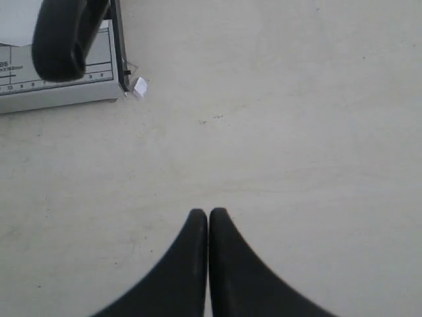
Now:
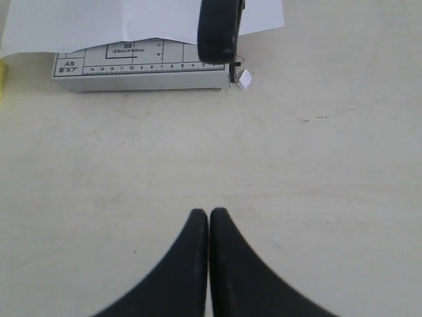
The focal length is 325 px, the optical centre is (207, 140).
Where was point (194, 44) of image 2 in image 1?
hidden
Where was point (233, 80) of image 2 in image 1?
[126, 90]
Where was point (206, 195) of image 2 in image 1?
[113, 212]
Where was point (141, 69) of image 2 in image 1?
[21, 87]
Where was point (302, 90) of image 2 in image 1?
[198, 93]
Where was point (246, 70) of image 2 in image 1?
[141, 78]
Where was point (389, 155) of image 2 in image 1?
[281, 145]
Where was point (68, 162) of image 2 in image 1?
out of view
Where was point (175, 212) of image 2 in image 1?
[80, 237]
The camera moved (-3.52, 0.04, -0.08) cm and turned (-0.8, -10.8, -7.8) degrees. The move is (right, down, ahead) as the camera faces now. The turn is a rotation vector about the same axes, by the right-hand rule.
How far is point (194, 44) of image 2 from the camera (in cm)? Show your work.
Same point in image 1: hidden, so can't triangulate
Depth ~ 31.4 cm
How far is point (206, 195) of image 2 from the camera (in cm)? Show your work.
Same point in image 1: (113, 212)
Lens distortion: small
Without the rotation = (113, 212) rotated by (0.8, 10.8, 7.8) degrees = (169, 196)
Disparity in x = 169 - 206 = -37 px
Pixels from centre = 169 - 207 = -38 px
Depth = (focal length * move right - pixels from centre * move ahead) / disparity = (325 * (-3.52) - (-38) * (-0.08)) / (-37) = (-1144 - 3.04) / (-37) = -1147.04 / (-37) = 31.0 cm
